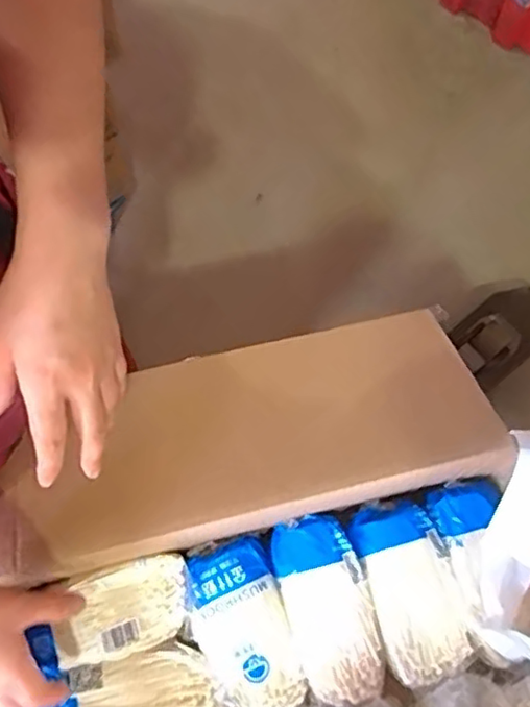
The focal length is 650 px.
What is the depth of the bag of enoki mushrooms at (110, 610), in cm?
56.4
